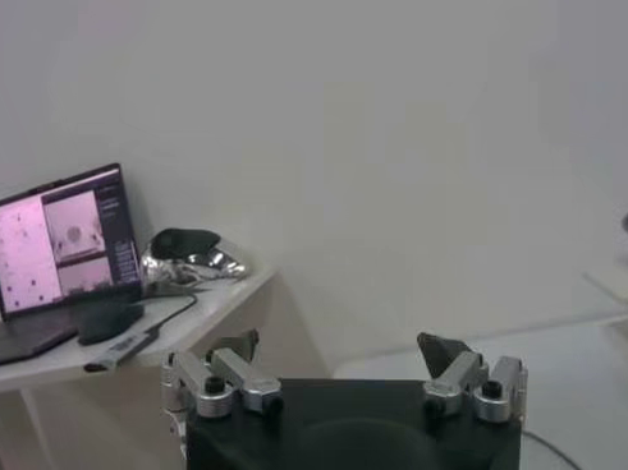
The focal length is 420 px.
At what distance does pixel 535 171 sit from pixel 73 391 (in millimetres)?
1050

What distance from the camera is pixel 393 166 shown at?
28.10 inches

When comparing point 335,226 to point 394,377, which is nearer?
point 394,377

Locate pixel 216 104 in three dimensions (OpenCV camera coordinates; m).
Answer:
(-0.175, -0.236, 0.765)

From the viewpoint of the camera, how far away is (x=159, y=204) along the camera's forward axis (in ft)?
2.71

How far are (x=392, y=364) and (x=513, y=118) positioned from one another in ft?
1.49

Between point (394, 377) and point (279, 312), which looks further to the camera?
point (279, 312)

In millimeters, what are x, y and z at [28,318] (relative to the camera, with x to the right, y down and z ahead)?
(-555, 163, 826)

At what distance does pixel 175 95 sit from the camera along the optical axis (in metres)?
0.78

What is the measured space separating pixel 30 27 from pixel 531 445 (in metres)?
1.07

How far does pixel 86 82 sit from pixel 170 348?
2.012 feet

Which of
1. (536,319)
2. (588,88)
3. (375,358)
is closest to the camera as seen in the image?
(588,88)

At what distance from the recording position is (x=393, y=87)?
69.2 cm

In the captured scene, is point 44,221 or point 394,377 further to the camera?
point 44,221

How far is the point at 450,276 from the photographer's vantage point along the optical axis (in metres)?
0.72

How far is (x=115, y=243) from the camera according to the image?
812 mm

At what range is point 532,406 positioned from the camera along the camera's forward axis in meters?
0.51

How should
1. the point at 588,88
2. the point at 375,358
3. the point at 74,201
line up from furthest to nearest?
the point at 74,201
the point at 375,358
the point at 588,88

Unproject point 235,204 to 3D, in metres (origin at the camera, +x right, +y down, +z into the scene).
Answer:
(-0.145, -0.056, 0.789)

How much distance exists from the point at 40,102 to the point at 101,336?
0.56 meters

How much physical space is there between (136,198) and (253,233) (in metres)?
0.25

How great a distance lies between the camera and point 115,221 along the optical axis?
2.656ft

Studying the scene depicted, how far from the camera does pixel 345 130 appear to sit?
721mm
